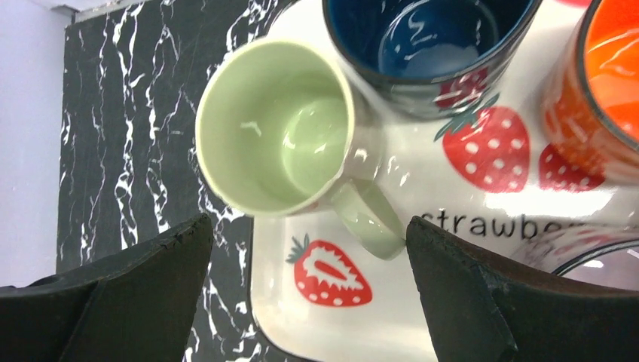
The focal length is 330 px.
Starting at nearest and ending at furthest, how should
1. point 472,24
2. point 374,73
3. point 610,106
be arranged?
point 374,73 < point 610,106 < point 472,24

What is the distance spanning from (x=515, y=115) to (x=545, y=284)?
149 millimetres

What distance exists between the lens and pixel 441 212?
0.668 ft

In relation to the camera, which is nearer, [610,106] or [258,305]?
[610,106]

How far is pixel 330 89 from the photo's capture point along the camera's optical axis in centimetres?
20.8

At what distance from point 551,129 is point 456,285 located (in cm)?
11.8

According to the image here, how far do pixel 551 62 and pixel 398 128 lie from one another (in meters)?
0.091

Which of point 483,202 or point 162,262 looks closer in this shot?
point 162,262

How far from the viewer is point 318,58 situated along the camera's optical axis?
0.506 ft

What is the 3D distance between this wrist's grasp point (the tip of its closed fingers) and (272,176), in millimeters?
75

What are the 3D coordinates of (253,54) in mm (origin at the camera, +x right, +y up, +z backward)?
(-32, 68, -171)

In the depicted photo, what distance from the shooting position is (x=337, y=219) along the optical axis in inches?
9.10

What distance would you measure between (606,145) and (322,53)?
11.7 centimetres

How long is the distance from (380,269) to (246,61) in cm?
15.3

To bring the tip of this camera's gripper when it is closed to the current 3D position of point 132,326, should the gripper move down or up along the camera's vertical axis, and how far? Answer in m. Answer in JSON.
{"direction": "down", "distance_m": 0.019}

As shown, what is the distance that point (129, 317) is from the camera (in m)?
0.083

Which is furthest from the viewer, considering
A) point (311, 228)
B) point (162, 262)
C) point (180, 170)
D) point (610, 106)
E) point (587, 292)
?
point (180, 170)

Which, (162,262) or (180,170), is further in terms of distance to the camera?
(180,170)

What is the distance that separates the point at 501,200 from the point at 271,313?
17.4 cm

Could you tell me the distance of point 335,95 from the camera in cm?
21.6

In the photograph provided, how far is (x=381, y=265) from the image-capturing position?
21.7 centimetres

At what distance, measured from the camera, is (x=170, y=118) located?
0.306 meters

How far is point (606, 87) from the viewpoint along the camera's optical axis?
0.546ft

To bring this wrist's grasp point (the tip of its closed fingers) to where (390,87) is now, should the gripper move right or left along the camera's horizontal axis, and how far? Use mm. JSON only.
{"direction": "right", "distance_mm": 36}

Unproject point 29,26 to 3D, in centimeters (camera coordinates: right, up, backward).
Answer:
(-34.0, 18.8, -38.6)

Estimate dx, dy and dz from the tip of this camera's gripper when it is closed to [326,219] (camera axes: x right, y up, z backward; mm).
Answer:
(12, -8, -85)

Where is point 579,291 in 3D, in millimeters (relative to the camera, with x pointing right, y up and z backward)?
(53, -21, -64)
